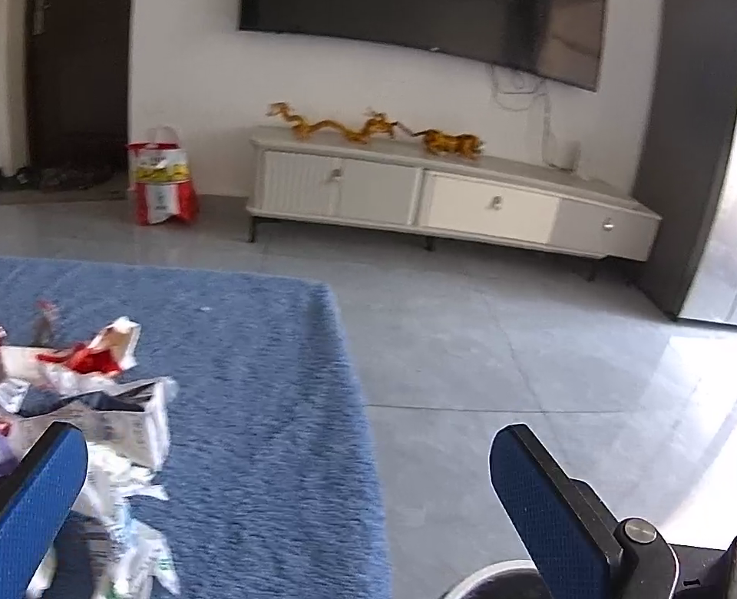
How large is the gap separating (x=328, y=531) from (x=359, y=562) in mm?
30

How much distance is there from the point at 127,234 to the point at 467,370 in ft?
4.456

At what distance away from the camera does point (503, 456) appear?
108 millimetres

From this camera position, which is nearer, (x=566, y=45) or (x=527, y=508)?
(x=527, y=508)

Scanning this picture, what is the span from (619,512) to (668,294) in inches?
51.14

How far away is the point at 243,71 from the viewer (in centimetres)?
170.0

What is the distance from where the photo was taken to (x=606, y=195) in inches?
73.20

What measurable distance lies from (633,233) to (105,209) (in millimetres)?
2393

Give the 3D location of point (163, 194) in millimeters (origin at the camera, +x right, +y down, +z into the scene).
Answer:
(-804, -419, 1720)

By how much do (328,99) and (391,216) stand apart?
54.3 cm

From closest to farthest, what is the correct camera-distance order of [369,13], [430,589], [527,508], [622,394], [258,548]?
[527,508]
[258,548]
[430,589]
[622,394]
[369,13]

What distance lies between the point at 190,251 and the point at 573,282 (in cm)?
158.0

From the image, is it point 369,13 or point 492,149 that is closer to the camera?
point 369,13

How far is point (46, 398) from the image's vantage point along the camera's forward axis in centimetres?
27.3

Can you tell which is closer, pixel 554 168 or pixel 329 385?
pixel 329 385

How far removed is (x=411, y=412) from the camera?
1.080m

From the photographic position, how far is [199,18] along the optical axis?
1581 millimetres

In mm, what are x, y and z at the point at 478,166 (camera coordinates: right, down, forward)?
(440, -509, 1764)

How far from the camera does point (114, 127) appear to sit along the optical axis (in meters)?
2.279

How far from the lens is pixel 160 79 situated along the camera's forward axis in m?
1.694

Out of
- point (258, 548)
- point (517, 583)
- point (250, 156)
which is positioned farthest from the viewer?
point (250, 156)

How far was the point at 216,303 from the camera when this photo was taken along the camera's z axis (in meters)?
0.481

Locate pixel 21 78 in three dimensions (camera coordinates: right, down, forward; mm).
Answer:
(-2007, -1337, 2025)
